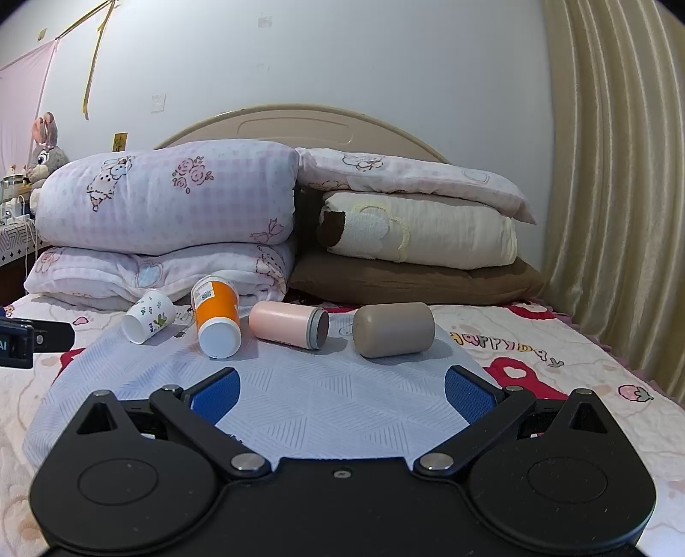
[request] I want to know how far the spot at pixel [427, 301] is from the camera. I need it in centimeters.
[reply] 72 centimeters
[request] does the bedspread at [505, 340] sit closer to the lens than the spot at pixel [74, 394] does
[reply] nope
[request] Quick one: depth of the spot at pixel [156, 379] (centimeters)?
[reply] 34 centimeters
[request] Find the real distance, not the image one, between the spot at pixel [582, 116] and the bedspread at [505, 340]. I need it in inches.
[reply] 41 inches
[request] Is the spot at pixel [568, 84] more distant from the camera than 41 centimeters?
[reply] yep
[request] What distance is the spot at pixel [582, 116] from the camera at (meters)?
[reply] 0.82 meters
